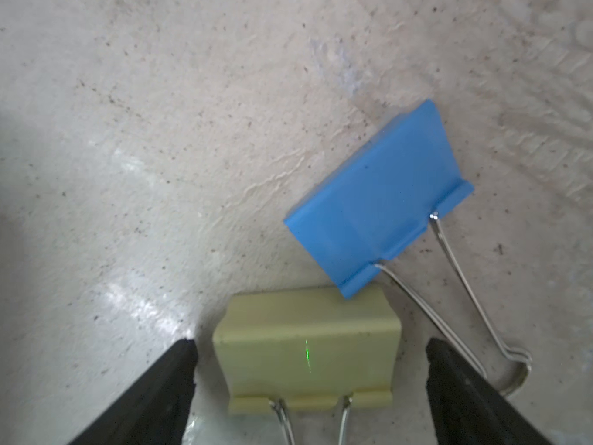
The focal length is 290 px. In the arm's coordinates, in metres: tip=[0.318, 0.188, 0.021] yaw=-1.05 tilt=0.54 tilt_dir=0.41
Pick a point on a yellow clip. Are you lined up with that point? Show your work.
Yellow clip: pixel (283, 327)
Where the gripper would land: (313, 360)
Offset right in the image ≈ -0.010 m
Offset up in the image ≈ 0.014 m
Image right, in the arm's axes = (cos(yaw), sin(yaw)) = (cos(-1.05), sin(-1.05)) = (0.498, -0.867)
Image up, in the arm's axes = (-sin(yaw), cos(yaw)) = (0.867, 0.498)
Move = offset right × image right + offset up × image up = -0.010 × (0.498, -0.867) + 0.014 × (0.867, 0.498) = (0.007, 0.016) m
Goal = tip + move = (0.318, 0.188) + (0.007, 0.016) = (0.325, 0.204) m
Length of the move = √(0.007² + 0.016²) = 0.017 m
Lined up (within 0.02 m)? 0.017 < 0.02, so yes
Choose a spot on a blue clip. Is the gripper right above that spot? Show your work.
Blue clip: pixel (379, 200)
Where the gripper would land: (313, 360)
Offset right in the image ≈ 0.018 m
Offset up in the image ≈ 0.047 m
Image right, in the arm's axes = (cos(yaw), sin(yaw)) = (cos(-1.05), sin(-1.05)) = (0.498, -0.867)
Image up, in the arm's axes = (-sin(yaw), cos(yaw)) = (0.867, 0.498)
Move = offset right × image right + offset up × image up = 0.018 × (0.498, -0.867) + 0.047 × (0.867, 0.498) = (0.050, 0.008) m
Goal = tip + move = (0.318, 0.188) + (0.050, 0.008) = (0.368, 0.196) m
Length of the move = √(0.050² + 0.008²) = 0.051 m
Lined up (within 0.02 m)? 0.051 ≥ 0.02, so no
